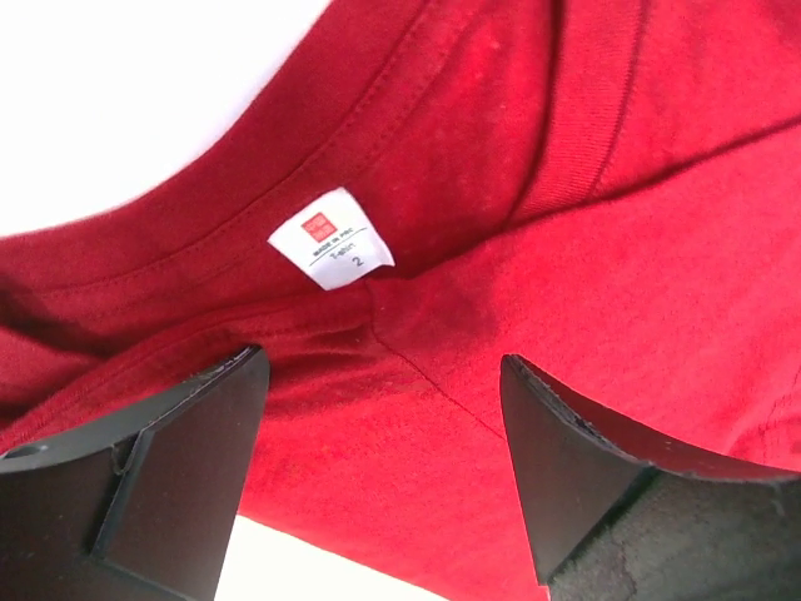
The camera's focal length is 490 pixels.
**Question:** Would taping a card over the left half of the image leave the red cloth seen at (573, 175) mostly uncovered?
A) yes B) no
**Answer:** A

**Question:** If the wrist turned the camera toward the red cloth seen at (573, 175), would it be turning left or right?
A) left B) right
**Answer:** B

